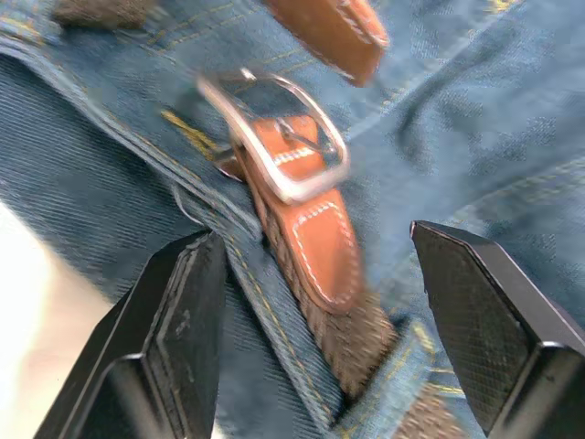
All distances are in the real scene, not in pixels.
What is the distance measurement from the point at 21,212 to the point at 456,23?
194mm

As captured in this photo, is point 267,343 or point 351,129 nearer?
point 267,343

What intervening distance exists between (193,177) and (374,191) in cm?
6.9

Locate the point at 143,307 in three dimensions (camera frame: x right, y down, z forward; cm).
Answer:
(-2.6, 1.6, 6.1)

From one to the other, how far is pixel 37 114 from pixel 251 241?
0.069 meters

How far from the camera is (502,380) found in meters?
0.063

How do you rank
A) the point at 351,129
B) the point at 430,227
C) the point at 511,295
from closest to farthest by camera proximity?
the point at 511,295 < the point at 430,227 < the point at 351,129

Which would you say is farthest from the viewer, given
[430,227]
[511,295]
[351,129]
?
[351,129]

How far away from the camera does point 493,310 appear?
2.57 inches

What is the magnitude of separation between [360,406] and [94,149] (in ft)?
0.336

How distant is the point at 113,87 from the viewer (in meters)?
0.102

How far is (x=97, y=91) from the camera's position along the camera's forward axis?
0.097 metres

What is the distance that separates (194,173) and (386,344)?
0.246 feet

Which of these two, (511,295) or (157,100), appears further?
(157,100)

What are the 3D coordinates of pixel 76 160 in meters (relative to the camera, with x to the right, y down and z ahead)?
(-0.060, -0.015, 0.098)

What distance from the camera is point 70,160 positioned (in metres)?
0.098

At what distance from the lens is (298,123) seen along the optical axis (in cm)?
11.1

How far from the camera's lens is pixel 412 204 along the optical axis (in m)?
0.140

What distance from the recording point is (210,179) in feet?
0.331

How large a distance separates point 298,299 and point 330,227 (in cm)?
2.3

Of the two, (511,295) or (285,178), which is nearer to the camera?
(511,295)

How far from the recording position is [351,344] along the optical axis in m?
0.102

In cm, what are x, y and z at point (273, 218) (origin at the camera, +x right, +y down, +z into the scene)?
(-0.5, 0.0, 10.1)
